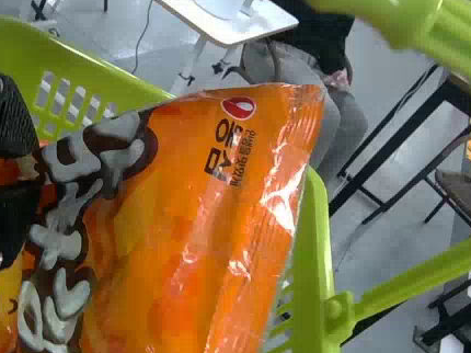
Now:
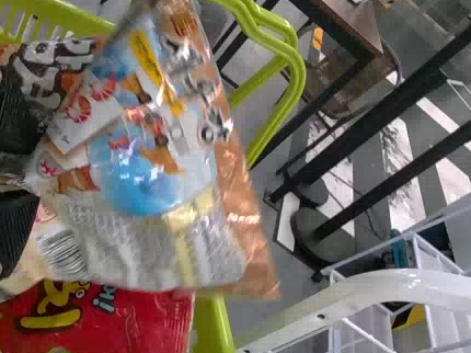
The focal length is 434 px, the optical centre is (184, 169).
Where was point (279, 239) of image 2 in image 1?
out of view
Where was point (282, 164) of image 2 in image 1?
[435, 297]
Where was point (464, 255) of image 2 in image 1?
out of view
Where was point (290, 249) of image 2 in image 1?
out of view
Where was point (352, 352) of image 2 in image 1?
out of view
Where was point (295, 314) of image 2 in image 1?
out of view
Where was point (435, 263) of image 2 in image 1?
out of view
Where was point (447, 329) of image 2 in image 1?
out of view
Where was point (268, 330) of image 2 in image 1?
out of view
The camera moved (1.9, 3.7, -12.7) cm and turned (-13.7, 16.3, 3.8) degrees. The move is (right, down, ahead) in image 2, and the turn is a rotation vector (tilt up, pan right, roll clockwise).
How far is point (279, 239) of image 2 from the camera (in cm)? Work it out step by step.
Same point in image 1: out of view, so can't triangulate
Depth: about 203.3 cm
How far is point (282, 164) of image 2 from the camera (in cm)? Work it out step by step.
Same point in image 1: (435, 297)
Lens distortion: small
With the camera's turn undone = (435, 297) rotated by (13.7, -16.3, -3.8) degrees = (288, 171)
Shift in y = 171 - 164 = 7 px, too small to triangulate
Depth: about 242.6 cm
